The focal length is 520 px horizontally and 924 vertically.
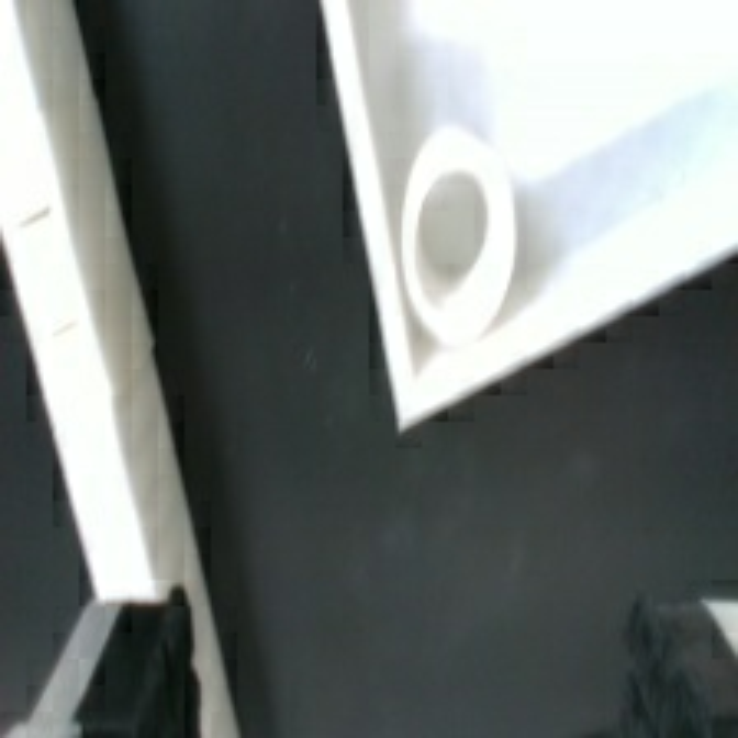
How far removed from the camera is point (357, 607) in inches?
8.04

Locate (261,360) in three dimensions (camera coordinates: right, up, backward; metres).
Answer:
(-0.041, 0.000, -0.188)

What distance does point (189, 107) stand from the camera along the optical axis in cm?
17.3

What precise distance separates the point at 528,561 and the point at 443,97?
10.3 cm

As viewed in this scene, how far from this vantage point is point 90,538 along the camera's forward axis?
6.67 inches

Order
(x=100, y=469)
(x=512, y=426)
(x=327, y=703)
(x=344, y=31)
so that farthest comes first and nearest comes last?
(x=327, y=703), (x=512, y=426), (x=100, y=469), (x=344, y=31)

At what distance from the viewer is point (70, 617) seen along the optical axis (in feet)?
0.686

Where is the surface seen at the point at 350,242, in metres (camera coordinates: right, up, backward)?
(-0.008, 0.024, -0.179)

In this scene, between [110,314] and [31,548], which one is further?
[31,548]

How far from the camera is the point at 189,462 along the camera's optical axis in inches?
7.68

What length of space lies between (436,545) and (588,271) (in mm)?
78

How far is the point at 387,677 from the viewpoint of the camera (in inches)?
8.22

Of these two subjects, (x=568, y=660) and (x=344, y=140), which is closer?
(x=344, y=140)

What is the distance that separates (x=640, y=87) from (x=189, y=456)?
17.1cm

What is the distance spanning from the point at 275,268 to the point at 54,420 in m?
0.074

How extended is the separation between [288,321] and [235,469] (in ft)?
0.128

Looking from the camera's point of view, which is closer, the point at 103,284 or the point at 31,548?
the point at 103,284

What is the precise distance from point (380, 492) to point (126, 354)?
0.092 metres

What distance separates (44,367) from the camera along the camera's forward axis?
0.527 ft

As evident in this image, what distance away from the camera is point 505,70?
16.7 cm

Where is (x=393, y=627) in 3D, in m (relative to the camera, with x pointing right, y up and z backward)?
(0.008, -0.059, -0.205)

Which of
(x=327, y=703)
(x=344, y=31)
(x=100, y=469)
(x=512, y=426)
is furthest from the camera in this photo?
(x=327, y=703)

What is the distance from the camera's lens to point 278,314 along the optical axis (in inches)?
7.28
